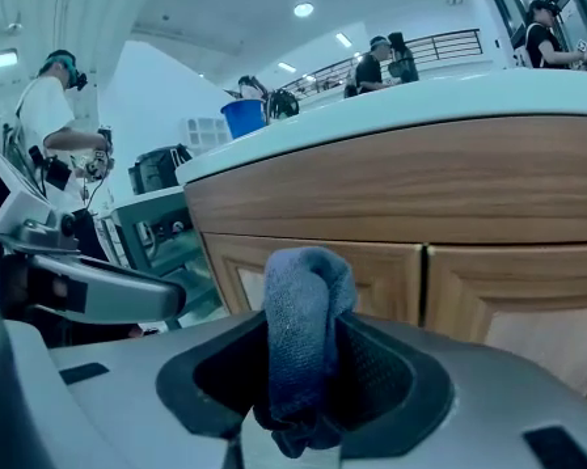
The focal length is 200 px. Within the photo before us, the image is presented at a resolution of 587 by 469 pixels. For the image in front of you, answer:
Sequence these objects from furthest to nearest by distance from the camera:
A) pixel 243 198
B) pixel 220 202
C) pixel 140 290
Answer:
pixel 220 202
pixel 243 198
pixel 140 290

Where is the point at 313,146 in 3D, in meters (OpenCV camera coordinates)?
(0.014, -0.063, 0.133)

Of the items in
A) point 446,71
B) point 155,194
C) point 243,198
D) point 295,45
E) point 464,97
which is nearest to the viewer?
point 464,97

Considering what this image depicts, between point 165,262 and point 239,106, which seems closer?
point 239,106

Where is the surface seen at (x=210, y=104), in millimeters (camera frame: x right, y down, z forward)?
(-1799, -2714, 3523)

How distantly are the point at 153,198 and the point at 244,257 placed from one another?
0.826m

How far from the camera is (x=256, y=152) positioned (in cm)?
16.2

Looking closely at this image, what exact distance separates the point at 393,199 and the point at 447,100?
0.065 meters

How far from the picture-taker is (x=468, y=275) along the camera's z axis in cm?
9.9

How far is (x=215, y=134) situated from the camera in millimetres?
3647

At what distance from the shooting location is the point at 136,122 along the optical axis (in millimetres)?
2499

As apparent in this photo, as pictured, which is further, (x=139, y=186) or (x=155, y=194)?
(x=139, y=186)

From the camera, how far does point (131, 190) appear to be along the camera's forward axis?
2482 millimetres

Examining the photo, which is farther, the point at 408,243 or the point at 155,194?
the point at 155,194

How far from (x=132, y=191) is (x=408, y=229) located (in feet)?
10.987

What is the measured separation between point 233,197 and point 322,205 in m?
0.103

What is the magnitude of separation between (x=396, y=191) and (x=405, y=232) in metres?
0.027

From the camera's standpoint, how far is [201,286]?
1.159m

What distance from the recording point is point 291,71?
188.48 inches

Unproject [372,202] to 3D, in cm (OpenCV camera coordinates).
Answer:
(5.1, -2.0, 12.1)

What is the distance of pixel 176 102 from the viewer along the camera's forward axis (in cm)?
296.5

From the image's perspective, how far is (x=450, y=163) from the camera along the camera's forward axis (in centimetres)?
8.6

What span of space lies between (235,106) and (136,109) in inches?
151.92
